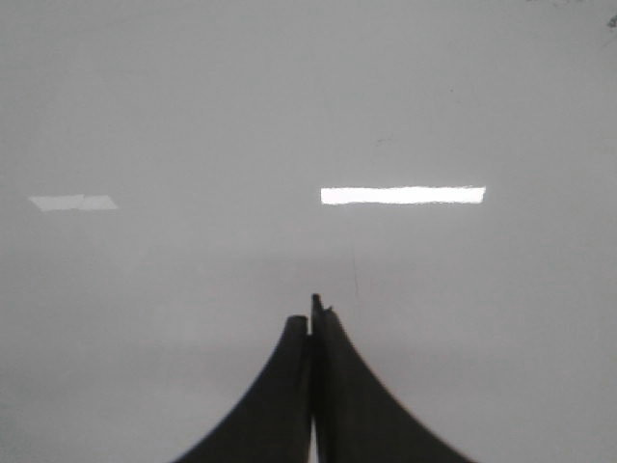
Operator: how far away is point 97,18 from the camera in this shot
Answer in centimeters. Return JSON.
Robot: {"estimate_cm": 34.3}
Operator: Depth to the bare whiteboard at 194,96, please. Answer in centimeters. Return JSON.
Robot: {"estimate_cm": 32.9}
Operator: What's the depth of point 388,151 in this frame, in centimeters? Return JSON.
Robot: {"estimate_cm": 30.9}
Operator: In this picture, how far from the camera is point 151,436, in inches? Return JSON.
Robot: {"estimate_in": 12.3}
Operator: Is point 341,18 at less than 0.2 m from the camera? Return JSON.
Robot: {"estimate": false}
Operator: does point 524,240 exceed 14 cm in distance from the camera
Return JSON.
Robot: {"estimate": true}
